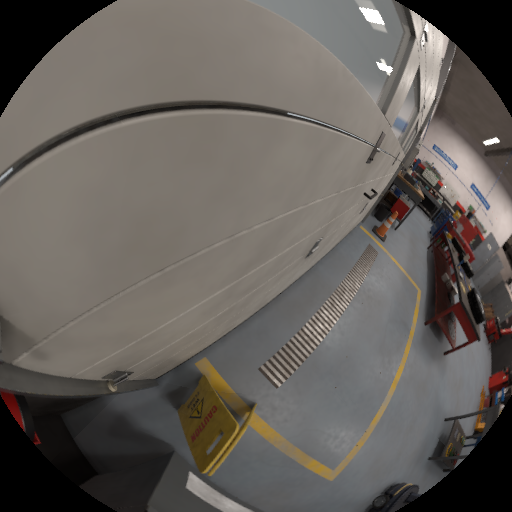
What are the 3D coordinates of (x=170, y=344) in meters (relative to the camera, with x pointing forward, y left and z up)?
(0.433, 0.254, -0.263)

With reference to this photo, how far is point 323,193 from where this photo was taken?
1.245 feet

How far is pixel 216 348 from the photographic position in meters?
0.93

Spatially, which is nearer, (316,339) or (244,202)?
(244,202)

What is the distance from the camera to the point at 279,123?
14.7cm

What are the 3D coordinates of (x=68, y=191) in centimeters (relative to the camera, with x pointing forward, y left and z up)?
(6.2, 12.4, 4.3)

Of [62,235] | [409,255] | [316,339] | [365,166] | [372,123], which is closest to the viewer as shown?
[62,235]

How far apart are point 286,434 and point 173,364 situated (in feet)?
2.62

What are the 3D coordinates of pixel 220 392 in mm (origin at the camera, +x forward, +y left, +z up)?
(771, 201, -774)

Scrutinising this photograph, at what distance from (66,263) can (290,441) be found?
4.242 feet

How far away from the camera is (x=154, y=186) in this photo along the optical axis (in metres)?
0.12

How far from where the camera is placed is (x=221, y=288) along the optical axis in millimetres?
378

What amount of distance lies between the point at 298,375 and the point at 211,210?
1.14 metres

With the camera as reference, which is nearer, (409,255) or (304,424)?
(304,424)

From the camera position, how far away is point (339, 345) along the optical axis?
1.09 metres

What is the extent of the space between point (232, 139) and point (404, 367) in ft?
6.74

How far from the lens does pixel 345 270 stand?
61.35 inches

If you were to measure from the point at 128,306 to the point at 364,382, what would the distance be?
5.022 feet

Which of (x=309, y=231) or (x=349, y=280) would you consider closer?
(x=309, y=231)

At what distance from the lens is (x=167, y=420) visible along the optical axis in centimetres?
57.8

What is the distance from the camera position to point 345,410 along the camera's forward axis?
0.77 meters

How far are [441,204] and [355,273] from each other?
733.3cm

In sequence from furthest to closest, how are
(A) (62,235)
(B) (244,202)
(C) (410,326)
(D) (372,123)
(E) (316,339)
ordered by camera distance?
(C) (410,326) > (E) (316,339) > (D) (372,123) > (B) (244,202) > (A) (62,235)
